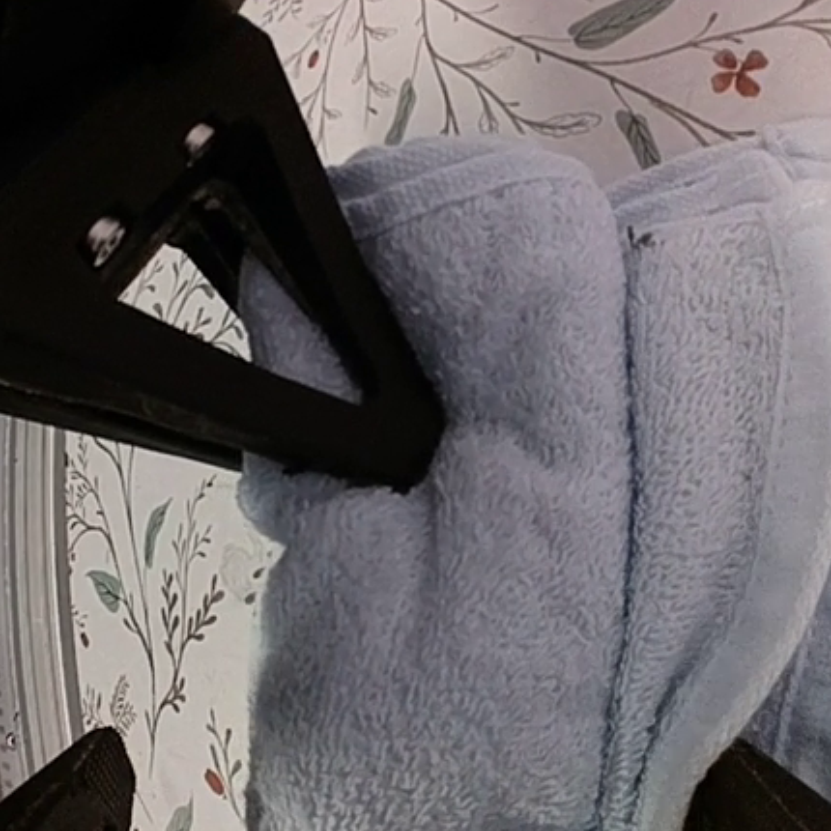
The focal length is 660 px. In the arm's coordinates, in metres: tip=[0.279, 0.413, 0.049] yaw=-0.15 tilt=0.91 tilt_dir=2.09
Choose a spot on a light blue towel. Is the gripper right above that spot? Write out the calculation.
Light blue towel: pixel (495, 714)
Spot straight below the gripper: (402, 767)
Offset right in the picture ~ 0.018 m
Offset up in the picture ~ 0.011 m
Picture right, in the arm's axes = (cos(yaw), sin(yaw)) = (cos(-0.15), sin(-0.15)) = (0.989, -0.149)
Picture up, in the arm's axes = (-sin(yaw), cos(yaw)) = (0.149, 0.989)
Move = offset right * picture right + offset up * picture up = 0.018 * (0.989, -0.149) + 0.011 * (0.149, 0.989) = (0.019, 0.008) m
Target = tip + move = (0.279, 0.413) + (0.019, 0.008) = (0.298, 0.421) m
Length of the move = sqrt(0.019**2 + 0.008**2) = 0.021 m
Lined up (within 0.02 m)? 0.021 >= 0.02, so no
